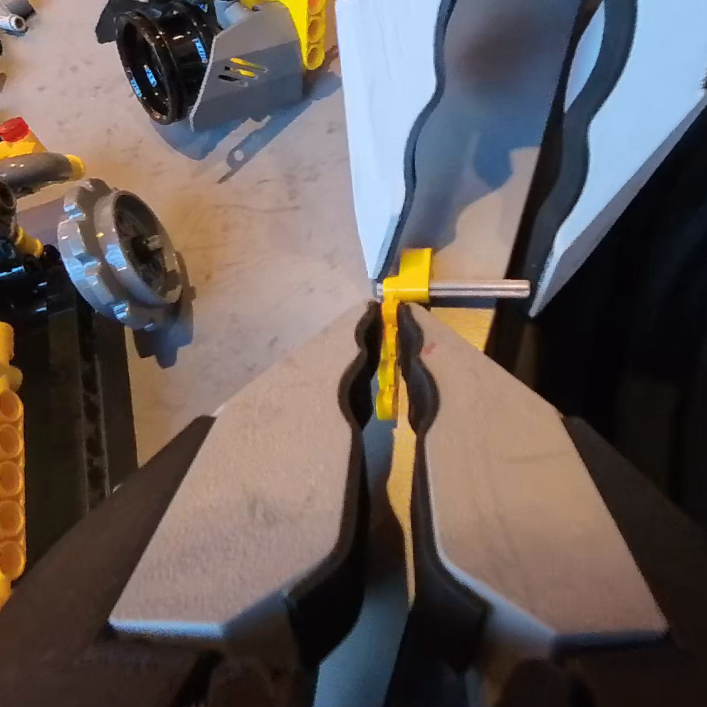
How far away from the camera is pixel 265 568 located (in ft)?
0.23

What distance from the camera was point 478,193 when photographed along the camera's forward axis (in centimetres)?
16.3

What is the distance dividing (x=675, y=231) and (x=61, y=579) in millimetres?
163

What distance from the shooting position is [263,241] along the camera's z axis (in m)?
0.17

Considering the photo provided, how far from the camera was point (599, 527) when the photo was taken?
7.4 centimetres

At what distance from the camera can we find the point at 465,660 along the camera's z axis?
0.238 feet

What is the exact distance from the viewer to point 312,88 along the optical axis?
19.0 cm

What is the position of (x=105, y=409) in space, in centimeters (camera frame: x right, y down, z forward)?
(-6.8, 1.6, 16.6)

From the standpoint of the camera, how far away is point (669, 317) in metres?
0.15

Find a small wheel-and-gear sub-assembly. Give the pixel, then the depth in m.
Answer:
(221, 35), 0.160 m

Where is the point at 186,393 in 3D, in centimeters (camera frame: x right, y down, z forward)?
(-4.5, 1.1, 16.1)

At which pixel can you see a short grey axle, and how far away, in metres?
(475, 288), 0.147 metres

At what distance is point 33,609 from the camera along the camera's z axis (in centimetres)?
6.9

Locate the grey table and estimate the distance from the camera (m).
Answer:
(258,212), 0.177 m
